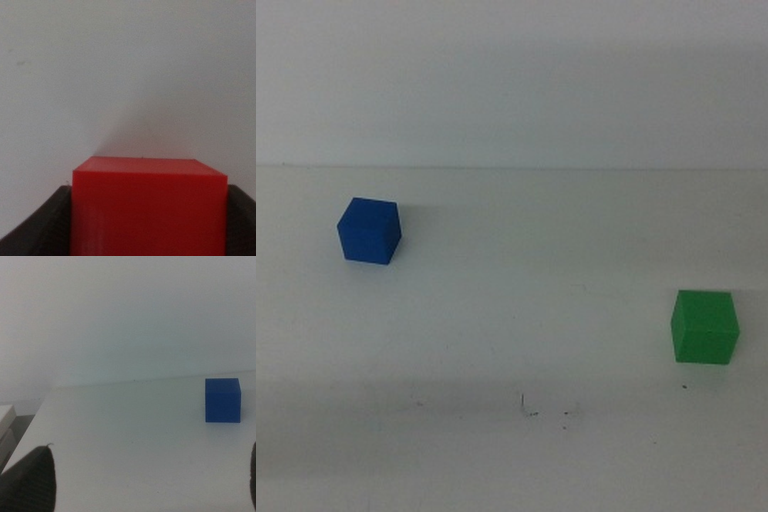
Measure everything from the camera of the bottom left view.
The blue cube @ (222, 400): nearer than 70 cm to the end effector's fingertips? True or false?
true
